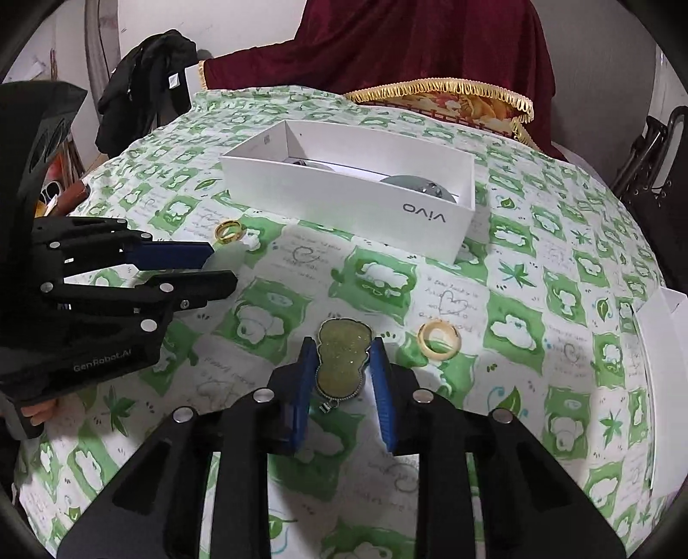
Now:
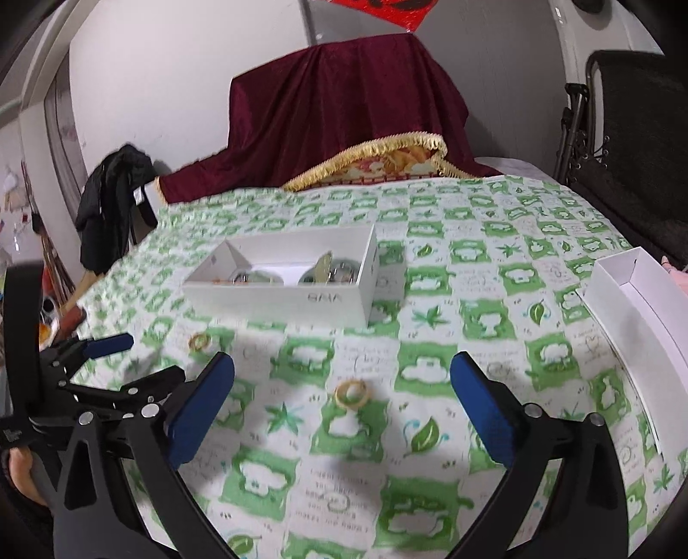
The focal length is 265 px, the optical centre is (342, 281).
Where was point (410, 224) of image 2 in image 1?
[491, 172]
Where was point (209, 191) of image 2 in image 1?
[259, 82]
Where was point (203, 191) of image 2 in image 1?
[252, 81]
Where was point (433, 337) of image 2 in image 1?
[521, 296]
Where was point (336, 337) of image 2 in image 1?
[417, 263]
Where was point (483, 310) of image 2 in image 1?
[562, 286]
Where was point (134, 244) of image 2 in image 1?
[159, 126]
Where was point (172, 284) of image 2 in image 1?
[201, 163]
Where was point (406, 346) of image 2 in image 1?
[496, 298]
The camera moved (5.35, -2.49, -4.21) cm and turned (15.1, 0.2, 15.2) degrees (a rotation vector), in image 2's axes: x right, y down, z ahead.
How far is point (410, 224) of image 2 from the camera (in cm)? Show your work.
Same point in image 1: (491, 172)
Lens distortion: too large to triangulate
Depth by eye ≈ 32.3 cm
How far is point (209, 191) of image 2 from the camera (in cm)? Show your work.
Same point in image 1: (259, 82)
Lens distortion: too large to triangulate
Depth by eye ≈ 53.2 cm
